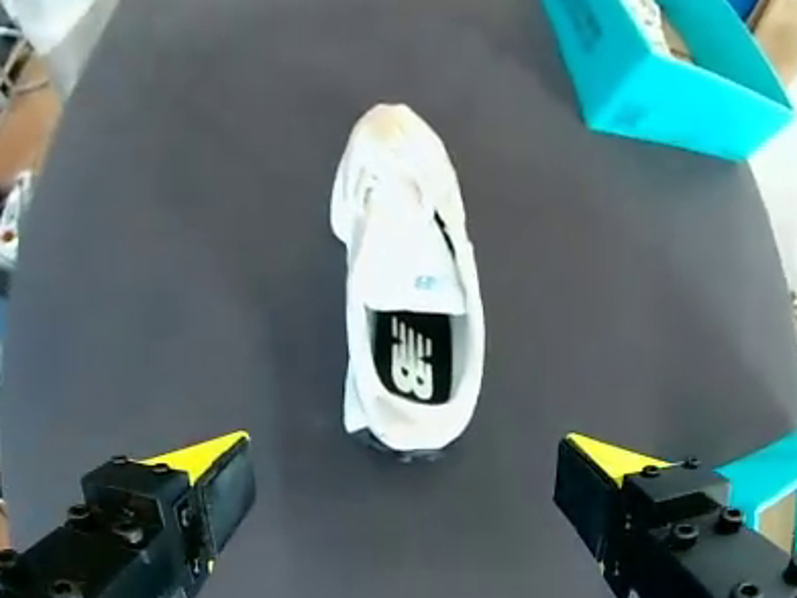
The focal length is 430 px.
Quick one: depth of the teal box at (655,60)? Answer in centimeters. About 32.8 centimeters
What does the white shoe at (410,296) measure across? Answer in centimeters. About 8.9 centimeters
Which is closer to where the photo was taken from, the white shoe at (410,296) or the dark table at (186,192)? The white shoe
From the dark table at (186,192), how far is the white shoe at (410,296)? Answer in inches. About 9.9 inches
